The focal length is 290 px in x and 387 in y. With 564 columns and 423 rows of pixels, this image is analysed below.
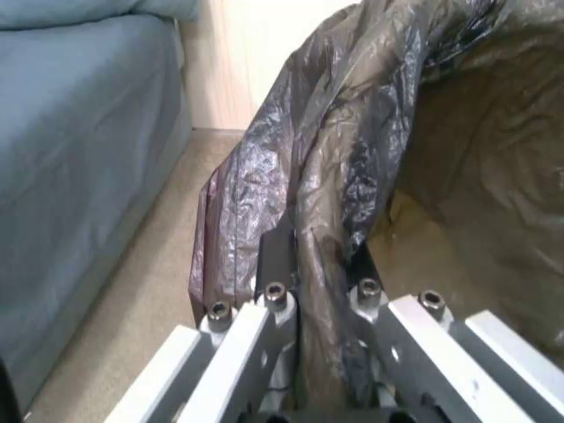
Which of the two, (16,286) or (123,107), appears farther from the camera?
(123,107)

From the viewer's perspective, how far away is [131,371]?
446mm

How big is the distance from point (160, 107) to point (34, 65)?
215 mm

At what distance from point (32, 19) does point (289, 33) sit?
1.691 feet

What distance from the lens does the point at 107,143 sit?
467mm

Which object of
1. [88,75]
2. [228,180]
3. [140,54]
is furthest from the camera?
[140,54]

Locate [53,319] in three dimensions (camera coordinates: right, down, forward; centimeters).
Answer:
(-30.5, 10.4, 38.1)

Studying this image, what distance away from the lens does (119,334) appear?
1.586 feet

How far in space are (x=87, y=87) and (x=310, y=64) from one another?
16.61 inches

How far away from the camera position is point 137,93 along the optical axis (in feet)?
1.762

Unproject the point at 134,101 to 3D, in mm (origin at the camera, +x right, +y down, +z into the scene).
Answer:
(-272, -159, 529)

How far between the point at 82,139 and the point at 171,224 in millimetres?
244

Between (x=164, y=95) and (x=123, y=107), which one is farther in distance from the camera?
(x=164, y=95)

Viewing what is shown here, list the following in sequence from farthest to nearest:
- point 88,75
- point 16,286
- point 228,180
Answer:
1. point 88,75
2. point 16,286
3. point 228,180

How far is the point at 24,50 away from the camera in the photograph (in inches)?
18.32

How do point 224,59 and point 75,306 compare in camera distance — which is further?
point 224,59

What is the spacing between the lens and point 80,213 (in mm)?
419

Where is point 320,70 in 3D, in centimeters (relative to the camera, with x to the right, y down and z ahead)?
(2.1, -5.9, 15.6)

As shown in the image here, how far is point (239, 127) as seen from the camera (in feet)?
2.783

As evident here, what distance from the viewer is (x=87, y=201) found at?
431mm

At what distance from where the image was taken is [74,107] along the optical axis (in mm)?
410

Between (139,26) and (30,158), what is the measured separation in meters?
0.309

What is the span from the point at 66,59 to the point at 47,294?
27.2 centimetres
